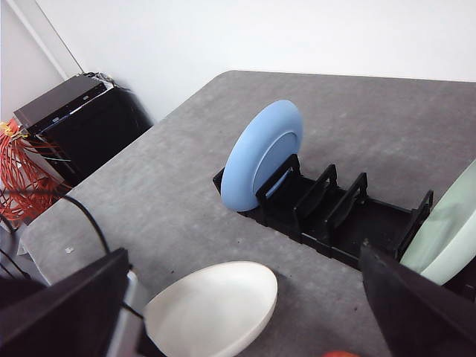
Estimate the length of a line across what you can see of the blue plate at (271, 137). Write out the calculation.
Real span ≈ 18.5 cm
Opposite edges: (224, 203), (296, 107)
Span in pixels = √((296 − 224)² + (203 − 107)²) = 120 px
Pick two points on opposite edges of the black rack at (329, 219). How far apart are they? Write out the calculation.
Real span ≈ 22.6 cm
Opposite edges: (256, 192), (414, 234)
Span in pixels = √((414 − 256)² + (234 − 192)²) = 163 px
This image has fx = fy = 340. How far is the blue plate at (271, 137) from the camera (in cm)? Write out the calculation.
Distance from the camera = focal length × real span / span in pixels = 340 × 18.5 / 120 = 52.4 cm
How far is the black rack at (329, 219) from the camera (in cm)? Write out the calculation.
Distance from the camera = focal length × real span / span in pixels = 340 × 22.6 / 163 = 47.1 cm
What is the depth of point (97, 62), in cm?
181.8
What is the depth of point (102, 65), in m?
1.80
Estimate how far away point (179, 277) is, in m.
0.56
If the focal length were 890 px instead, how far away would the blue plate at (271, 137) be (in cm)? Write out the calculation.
Distance from the camera = focal length × real span / span in pixels = 890 × 18.5 / 120 = 137.2 cm
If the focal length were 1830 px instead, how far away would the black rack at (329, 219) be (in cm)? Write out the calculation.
Distance from the camera = focal length × real span / span in pixels = 1830 × 22.6 / 163 = 253.7 cm
